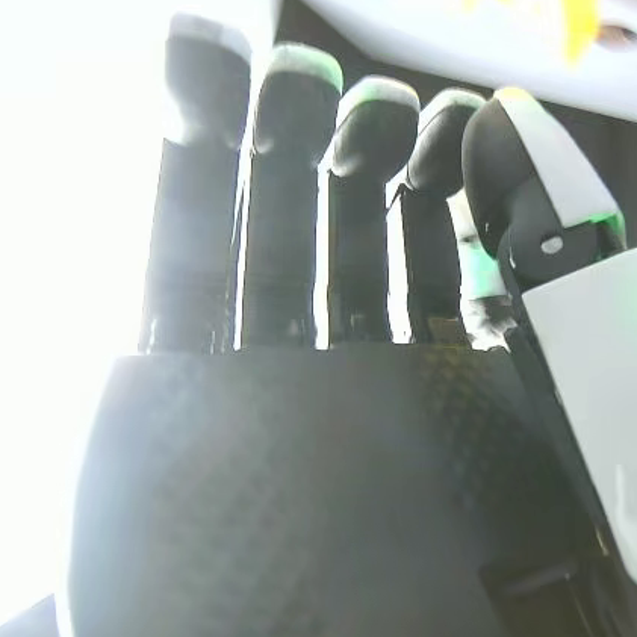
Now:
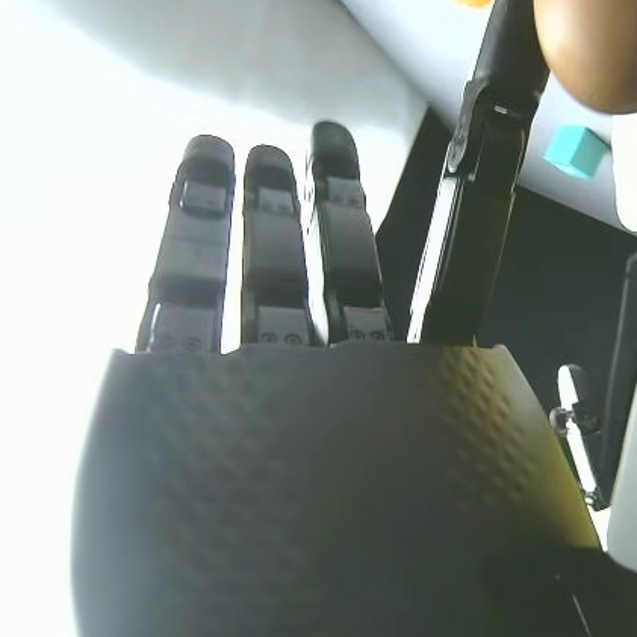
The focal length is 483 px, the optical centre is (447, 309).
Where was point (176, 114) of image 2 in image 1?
[78, 0]
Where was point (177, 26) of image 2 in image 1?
out of view
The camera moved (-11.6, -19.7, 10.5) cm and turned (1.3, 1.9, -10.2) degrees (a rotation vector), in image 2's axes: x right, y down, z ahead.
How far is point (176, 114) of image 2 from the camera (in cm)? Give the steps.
Match in image 1: (78, 0)
Lens distortion: too large to triangulate
Depth ≈ 29.8 cm
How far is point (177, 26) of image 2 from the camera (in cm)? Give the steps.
Match in image 1: out of view, so can't triangulate
Depth ≈ 27.0 cm
